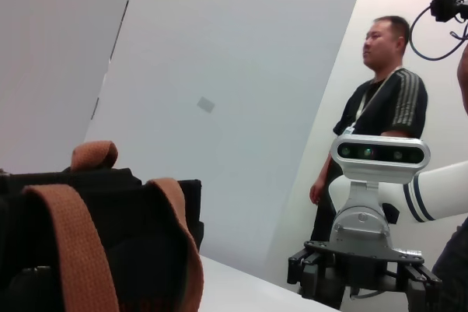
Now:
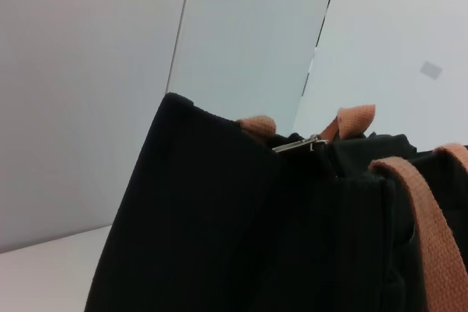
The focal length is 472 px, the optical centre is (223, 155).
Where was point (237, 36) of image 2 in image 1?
[11, 54]
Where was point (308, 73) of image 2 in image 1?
[98, 98]
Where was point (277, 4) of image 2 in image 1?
[59, 28]
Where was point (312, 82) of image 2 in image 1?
[102, 107]
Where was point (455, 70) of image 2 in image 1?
[225, 107]
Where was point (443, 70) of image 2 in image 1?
[216, 106]
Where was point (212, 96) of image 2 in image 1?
out of view
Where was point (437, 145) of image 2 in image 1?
[210, 172]
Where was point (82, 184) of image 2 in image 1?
out of view
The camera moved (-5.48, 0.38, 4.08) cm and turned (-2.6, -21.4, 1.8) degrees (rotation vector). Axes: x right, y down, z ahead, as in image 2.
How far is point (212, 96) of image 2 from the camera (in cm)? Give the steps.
Match in image 1: out of view, so can't triangulate
Depth ≈ 64.9 cm
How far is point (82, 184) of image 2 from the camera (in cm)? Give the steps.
Match in image 1: out of view, so can't triangulate
Depth ≈ 50.0 cm
